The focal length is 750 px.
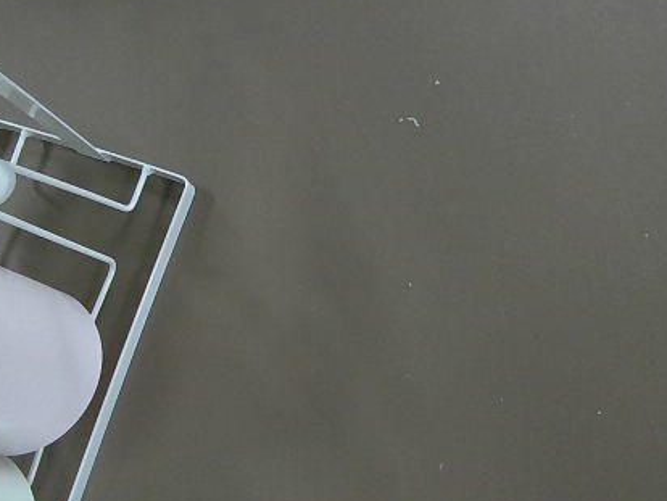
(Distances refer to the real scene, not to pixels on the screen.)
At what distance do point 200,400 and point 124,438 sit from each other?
46mm

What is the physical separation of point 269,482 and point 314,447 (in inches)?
1.17

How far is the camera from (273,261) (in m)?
0.411

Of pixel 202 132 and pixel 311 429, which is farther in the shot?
pixel 202 132

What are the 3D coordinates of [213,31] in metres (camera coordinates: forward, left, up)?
(0.443, 0.071, 0.129)

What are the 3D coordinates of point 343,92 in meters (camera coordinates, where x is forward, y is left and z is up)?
(0.428, -0.006, 0.089)

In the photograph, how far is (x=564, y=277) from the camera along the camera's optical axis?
0.395 meters

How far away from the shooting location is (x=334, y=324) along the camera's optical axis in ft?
1.316

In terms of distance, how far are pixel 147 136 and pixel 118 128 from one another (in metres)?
0.019

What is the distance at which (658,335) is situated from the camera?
0.385 m

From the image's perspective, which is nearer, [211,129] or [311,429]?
[311,429]

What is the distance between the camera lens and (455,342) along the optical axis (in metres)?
0.394

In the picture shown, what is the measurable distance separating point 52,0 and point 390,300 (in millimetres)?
276

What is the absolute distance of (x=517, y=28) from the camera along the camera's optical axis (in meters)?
0.426

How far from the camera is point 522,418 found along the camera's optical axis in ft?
1.255

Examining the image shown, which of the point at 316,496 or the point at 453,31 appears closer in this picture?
the point at 316,496

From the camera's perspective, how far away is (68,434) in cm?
40.0

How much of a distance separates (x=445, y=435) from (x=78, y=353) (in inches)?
7.38

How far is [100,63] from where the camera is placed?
0.445 metres

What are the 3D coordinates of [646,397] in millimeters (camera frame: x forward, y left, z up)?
(380, -157, -74)

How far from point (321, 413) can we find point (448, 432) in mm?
66
